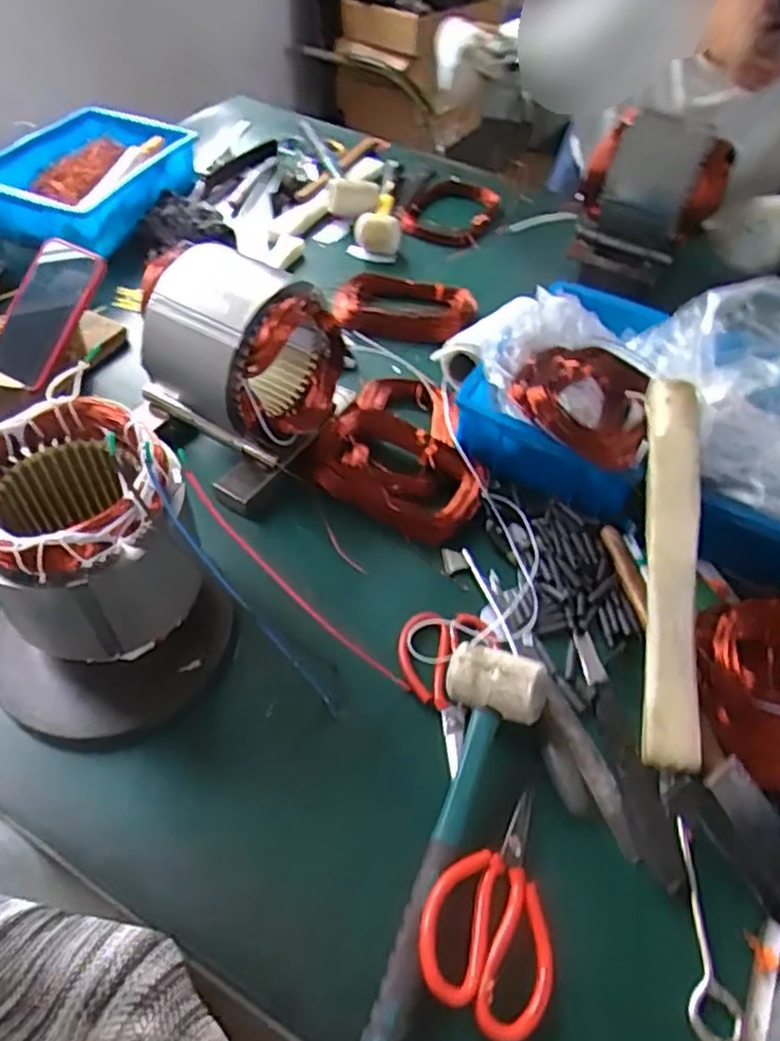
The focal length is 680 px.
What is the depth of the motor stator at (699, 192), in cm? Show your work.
Edge pixels: (590, 154), (722, 201)
Actual span ≈ 20.9 cm
Apparent span = sqrt((722 - 590)^2 + (201 - 154)^2) = 140 px
Distance = focal length * actual span / apparent span = 680 * 20.9 / 140 = 101.5 cm
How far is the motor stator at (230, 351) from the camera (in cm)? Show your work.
Edge pixels: (235, 251), (237, 448)
Actual span ≈ 19.2 cm
Apparent span = sqrt((237 - 235)^2 + (448 - 251)^2) = 197 px
Distance = focal length * actual span / apparent span = 680 * 19.2 / 197 = 66.3 cm
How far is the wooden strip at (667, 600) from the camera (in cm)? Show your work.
Edge pixels: (672, 380), (672, 769)
Actual span ≈ 33.1 cm
Apparent span = 769 - 380 = 389 px
Distance = focal length * actual span / apparent span = 680 * 33.1 / 389 = 57.9 cm
